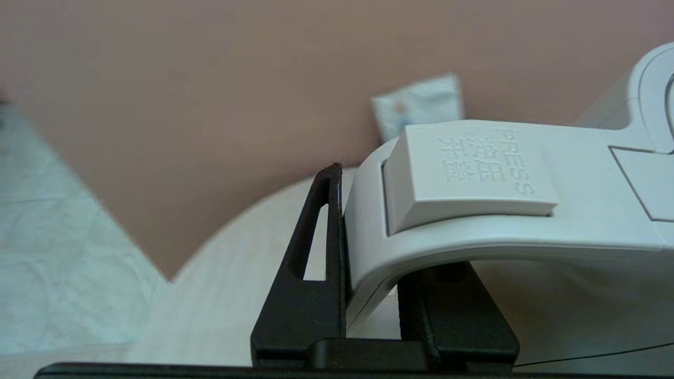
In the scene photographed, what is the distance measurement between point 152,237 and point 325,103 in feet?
1.42

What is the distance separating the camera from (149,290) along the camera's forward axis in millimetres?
1177

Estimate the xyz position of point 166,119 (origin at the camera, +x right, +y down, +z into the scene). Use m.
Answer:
(-0.225, -0.097, 0.443)

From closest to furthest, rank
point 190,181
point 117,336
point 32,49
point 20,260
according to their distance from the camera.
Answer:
point 32,49
point 190,181
point 117,336
point 20,260

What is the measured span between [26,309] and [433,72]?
145.2cm

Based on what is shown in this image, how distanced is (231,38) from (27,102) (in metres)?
0.27

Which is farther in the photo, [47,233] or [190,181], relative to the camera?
[47,233]

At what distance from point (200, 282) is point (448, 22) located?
1.296 feet

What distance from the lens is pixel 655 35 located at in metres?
0.39

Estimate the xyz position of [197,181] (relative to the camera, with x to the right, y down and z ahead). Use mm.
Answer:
(-219, -19, 528)

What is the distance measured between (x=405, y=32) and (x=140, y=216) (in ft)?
1.67

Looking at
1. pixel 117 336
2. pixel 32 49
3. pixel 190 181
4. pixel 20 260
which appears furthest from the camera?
pixel 20 260

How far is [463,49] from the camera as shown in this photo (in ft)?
1.27

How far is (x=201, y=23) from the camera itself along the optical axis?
351mm

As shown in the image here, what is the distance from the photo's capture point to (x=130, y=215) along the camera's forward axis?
1.898 feet

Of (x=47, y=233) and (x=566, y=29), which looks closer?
(x=566, y=29)

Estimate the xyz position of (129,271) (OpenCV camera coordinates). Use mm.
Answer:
(-754, 279, 1219)

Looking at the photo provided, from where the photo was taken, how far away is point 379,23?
0.36 metres

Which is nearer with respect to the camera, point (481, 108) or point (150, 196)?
point (481, 108)

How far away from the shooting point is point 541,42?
1.269 ft

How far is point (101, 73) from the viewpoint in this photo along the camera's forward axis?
1.281 ft

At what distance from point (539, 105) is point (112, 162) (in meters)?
0.60

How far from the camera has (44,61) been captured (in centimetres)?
37.5
